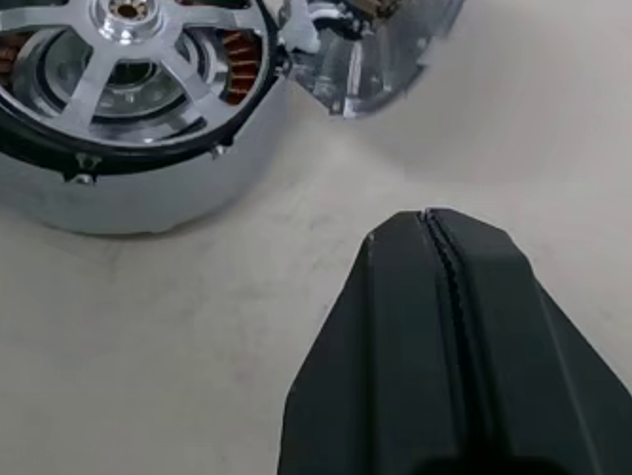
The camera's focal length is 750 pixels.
### What distance is the spoked rotor @ (126,19) from the camera at, in m? Answer in a sentence. Don't guess: give "None" if it isn't shown.
The spoked rotor @ (126,19) has a depth from the camera of 0.188 m.

### Give the depth of pixel (181,280) relative to the camera. Give it in m. Answer in a sentence.
The image puts pixel (181,280) at a depth of 0.201 m.

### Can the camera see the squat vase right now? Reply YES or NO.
NO.

